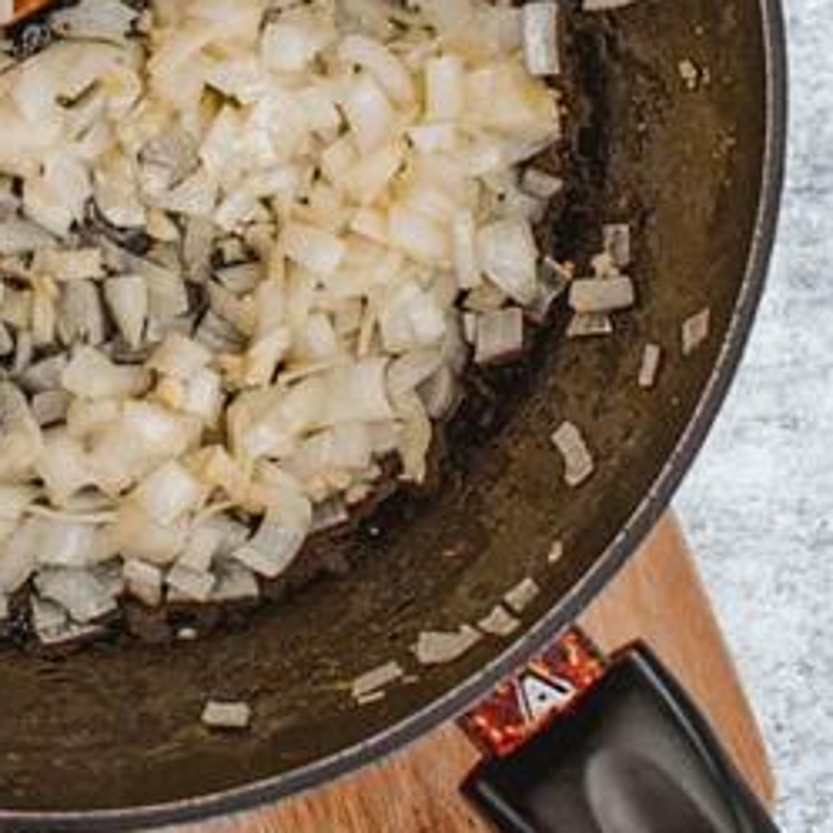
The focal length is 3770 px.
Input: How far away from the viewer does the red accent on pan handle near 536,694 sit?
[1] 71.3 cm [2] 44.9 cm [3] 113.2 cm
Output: 1
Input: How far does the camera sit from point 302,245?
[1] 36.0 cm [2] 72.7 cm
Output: 2
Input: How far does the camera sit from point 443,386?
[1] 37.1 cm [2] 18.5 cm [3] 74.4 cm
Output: 3
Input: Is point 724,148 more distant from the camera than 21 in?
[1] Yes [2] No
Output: 1
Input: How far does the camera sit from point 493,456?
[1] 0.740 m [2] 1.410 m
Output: 1
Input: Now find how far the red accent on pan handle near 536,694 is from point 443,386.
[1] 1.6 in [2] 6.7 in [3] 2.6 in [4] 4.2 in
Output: 3
